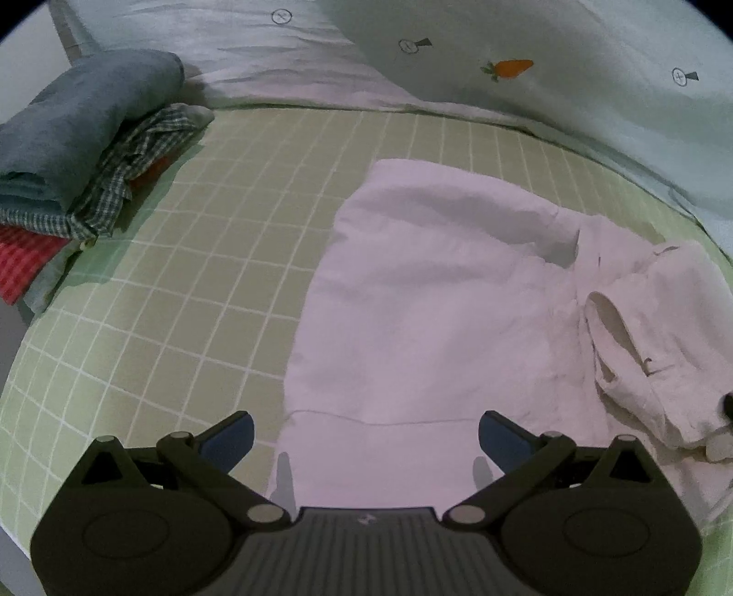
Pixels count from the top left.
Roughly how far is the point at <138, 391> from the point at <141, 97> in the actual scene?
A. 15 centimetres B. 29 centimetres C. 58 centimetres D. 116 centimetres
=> B
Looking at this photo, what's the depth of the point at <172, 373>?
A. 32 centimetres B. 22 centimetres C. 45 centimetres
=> B
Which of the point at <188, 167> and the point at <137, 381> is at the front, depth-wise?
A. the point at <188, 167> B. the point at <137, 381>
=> B
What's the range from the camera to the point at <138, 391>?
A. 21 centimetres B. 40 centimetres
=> A
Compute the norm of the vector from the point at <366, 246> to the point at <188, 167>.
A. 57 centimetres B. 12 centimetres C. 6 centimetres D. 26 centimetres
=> D
